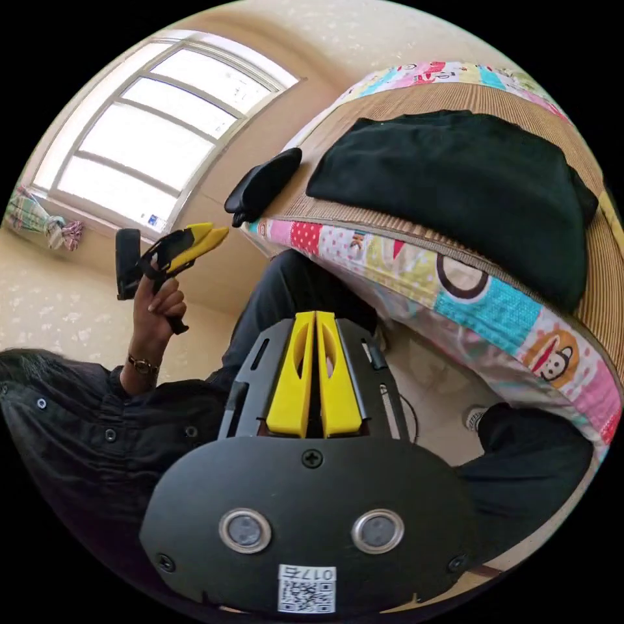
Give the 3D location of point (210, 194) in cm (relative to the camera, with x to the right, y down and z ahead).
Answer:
(-68.9, -84.8, 94.7)

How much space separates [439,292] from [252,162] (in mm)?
1388

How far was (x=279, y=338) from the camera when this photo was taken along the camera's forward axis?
0.312 feet

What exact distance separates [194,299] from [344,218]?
4.801 feet

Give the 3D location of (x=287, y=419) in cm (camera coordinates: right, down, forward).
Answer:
(-0.9, 3.6, 6.1)

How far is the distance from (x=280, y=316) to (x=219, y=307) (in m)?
1.334

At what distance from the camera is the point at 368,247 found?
22.8 centimetres

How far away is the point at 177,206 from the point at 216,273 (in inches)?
23.33

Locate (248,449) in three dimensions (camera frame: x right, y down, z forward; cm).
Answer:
(-1.9, 4.0, 4.5)

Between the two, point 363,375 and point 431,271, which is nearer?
point 363,375

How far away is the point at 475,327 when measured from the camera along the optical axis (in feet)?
0.448

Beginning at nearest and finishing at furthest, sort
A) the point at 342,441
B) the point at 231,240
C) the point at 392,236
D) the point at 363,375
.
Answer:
1. the point at 342,441
2. the point at 363,375
3. the point at 392,236
4. the point at 231,240

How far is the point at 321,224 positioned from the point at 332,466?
0.335 m

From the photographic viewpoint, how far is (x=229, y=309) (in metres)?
1.489

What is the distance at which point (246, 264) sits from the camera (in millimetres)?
1313

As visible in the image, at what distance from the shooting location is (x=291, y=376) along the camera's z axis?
0.251 ft

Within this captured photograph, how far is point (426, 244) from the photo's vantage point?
0.167m

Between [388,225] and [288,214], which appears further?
[288,214]

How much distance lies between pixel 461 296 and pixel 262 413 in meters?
0.194

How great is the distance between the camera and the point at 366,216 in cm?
23.4

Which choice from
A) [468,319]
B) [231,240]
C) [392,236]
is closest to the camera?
[468,319]

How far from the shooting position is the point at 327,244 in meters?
0.292

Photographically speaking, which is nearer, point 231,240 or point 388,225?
point 388,225
